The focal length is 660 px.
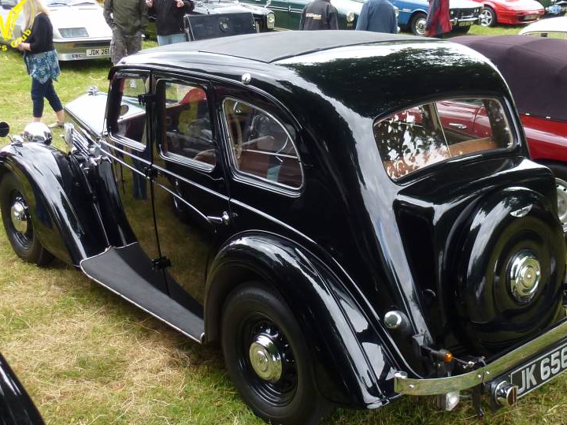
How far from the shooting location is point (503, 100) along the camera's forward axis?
3573mm

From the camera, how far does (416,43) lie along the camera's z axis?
3623 mm

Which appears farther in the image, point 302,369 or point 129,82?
point 129,82

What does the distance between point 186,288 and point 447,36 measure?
14409mm

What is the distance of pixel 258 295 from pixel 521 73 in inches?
143

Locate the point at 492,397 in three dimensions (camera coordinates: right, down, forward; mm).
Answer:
(888, 786, 2765)

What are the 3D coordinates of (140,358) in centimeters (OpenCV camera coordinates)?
(-85, 87, 393)

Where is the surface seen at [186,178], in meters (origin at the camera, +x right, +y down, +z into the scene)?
(-0.53, -0.18, 3.63)

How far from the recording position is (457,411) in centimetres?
333

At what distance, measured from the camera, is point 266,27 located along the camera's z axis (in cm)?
1373

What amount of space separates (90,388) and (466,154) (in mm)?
2375

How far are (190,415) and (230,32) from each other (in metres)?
8.53

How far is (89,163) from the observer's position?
15.3ft

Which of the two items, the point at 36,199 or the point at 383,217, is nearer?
the point at 383,217

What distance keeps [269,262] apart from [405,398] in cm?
107

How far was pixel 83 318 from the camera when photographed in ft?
14.5

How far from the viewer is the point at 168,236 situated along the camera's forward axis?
3889mm

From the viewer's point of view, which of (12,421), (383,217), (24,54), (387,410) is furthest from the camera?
(24,54)

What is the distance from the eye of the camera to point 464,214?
287 cm

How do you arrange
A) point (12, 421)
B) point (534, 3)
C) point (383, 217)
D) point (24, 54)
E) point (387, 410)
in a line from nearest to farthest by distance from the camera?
point (12, 421), point (383, 217), point (387, 410), point (24, 54), point (534, 3)

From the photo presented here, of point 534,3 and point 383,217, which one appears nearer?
point 383,217

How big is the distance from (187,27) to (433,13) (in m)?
4.34

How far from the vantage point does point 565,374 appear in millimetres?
3588
